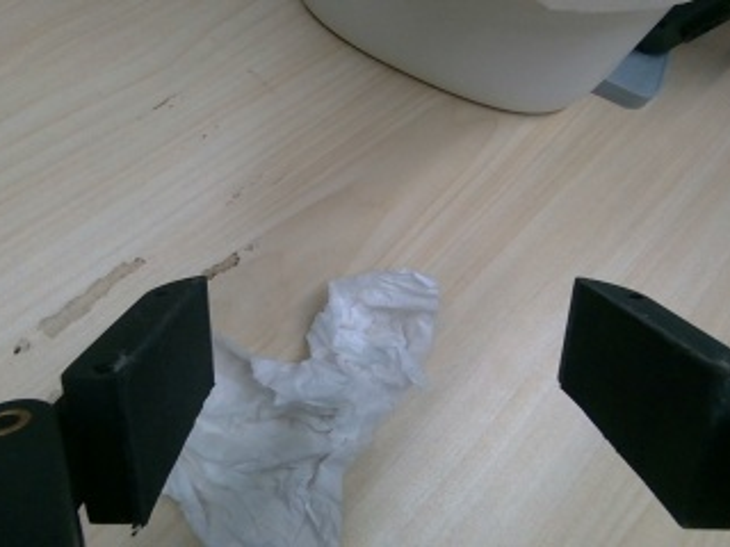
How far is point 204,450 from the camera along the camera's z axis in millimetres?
174

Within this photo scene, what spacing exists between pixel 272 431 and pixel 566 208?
0.562ft

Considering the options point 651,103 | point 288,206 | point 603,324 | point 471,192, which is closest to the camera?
point 603,324

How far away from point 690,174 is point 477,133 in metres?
0.117

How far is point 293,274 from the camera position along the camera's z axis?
20.5 cm

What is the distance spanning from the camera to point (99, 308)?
185mm

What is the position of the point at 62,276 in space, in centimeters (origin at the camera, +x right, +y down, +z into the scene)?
(-11.8, 0.1, 18.7)

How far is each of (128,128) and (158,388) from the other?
179 millimetres

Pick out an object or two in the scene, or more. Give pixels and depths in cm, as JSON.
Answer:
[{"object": "tissue", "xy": [318, 399], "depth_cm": 17.0}, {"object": "pedal", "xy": [630, 78], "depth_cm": 26.9}]

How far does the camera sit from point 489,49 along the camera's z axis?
0.722 feet

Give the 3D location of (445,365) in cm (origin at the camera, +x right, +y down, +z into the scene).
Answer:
(3.3, 3.8, 20.4)

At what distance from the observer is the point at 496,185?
24.1cm

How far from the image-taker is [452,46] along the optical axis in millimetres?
225

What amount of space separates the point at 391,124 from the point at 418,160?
0.023 metres

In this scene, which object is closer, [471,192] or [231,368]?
[231,368]

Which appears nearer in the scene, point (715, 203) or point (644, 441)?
point (644, 441)

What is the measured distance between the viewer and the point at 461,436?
19.4 cm

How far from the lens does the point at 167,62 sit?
23.2 centimetres
